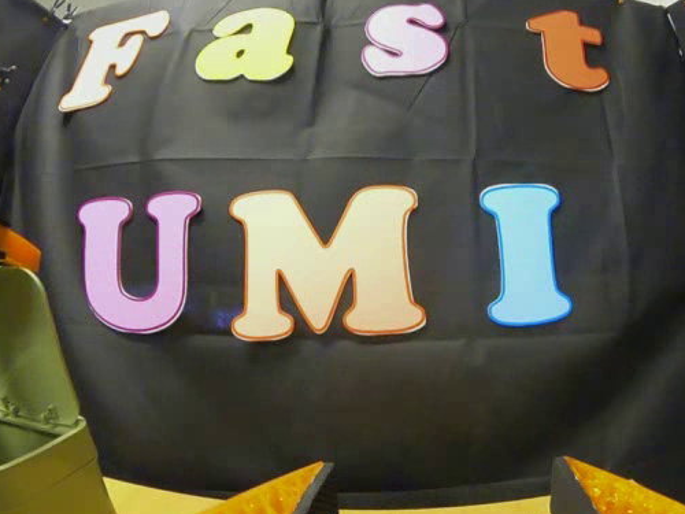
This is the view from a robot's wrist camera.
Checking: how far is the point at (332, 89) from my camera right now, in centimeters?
92.4 centimeters

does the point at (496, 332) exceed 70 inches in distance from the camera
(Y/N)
N

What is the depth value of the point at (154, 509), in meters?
0.631 meters

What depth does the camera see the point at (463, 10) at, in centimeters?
94.1 centimeters

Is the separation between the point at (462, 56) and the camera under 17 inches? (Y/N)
N

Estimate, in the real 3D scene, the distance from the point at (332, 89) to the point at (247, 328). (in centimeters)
58.4 centimeters

